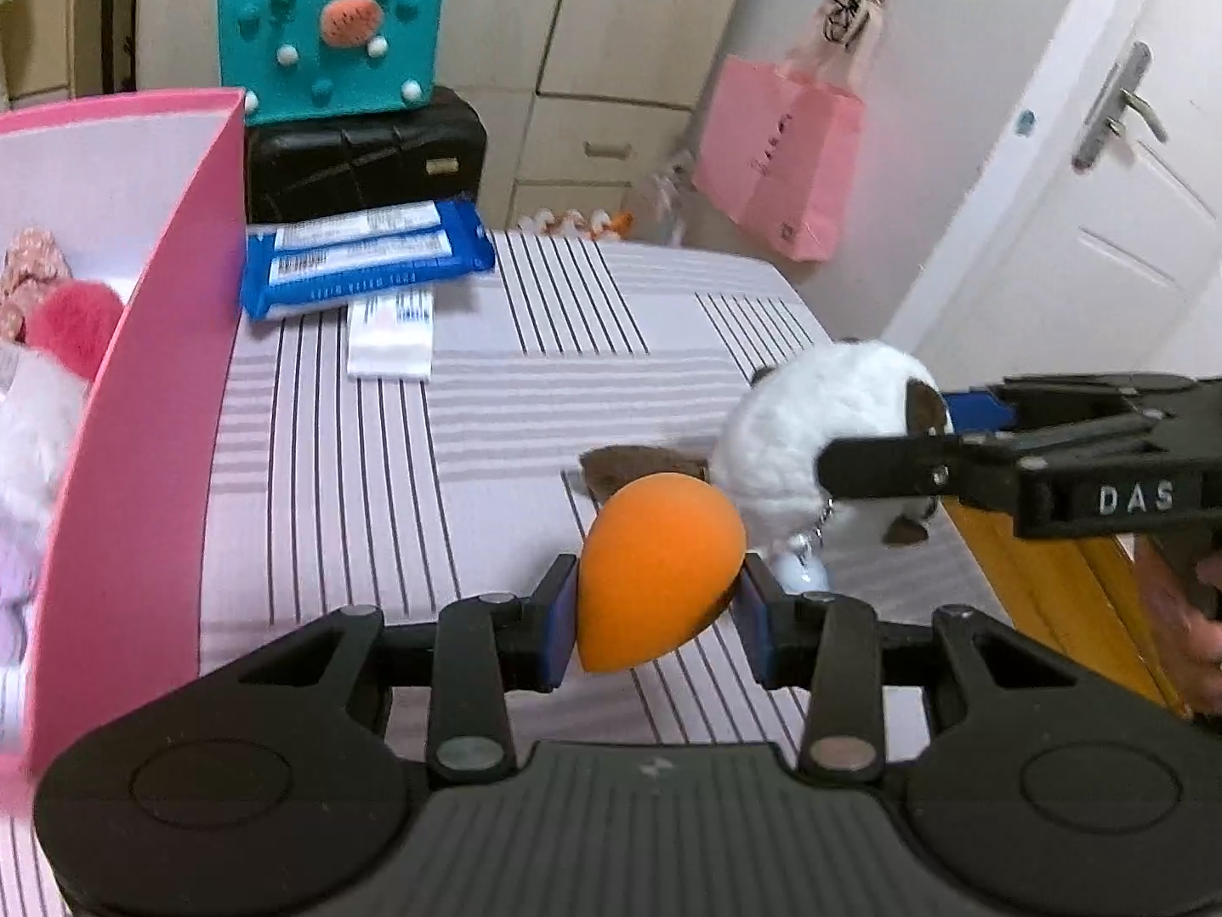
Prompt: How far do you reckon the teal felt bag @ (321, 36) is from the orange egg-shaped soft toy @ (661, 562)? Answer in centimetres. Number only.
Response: 76.4

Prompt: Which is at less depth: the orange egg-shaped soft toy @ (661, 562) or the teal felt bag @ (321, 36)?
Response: orange egg-shaped soft toy

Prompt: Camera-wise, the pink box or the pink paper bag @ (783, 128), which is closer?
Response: pink box

